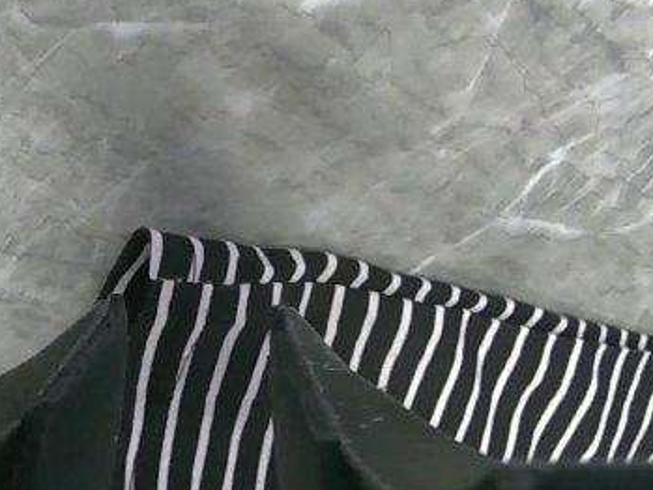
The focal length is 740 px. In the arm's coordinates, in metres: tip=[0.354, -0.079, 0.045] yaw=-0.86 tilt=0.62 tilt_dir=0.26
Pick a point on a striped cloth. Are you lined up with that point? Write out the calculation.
Striped cloth: at (524, 382)
Going straight down, the gripper lands at: (164, 266)
Gap right in the picture ~ 0.112 m
Gap up in the picture ~ -0.050 m
Picture right, in the arm's axes = (cos(yaw), sin(yaw)) = (cos(-0.86), sin(-0.86)) = (0.652, -0.758)
Picture up, in the arm's axes = (-sin(yaw), cos(yaw)) = (0.758, 0.652)
Move = gap right * picture right + gap up * picture up = 0.112 * (0.652, -0.758) + (-0.050) * (0.758, 0.652) = (0.035, -0.117) m
New position = tip + move = (0.354, -0.079) + (0.035, -0.117) = (0.389, -0.196) m
Length of the move = sqrt(0.035**2 + (-0.117)**2) = 0.122 m
Lined up (within 0.02 m)? 0.122 >= 0.02, so no
